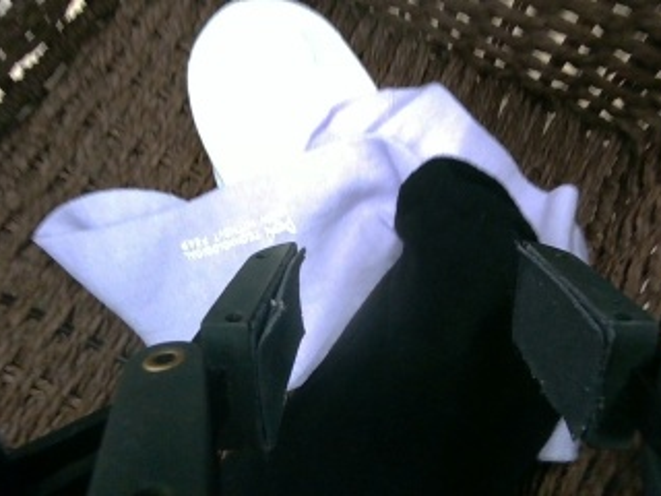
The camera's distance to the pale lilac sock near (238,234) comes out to 17 cm.
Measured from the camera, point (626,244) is 17 cm away.
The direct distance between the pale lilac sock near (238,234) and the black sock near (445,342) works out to 9 cm.
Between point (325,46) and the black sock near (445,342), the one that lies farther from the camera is point (325,46).
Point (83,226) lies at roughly 17 cm from the camera.
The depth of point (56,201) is 19 cm.
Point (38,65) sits 20 cm from the camera.
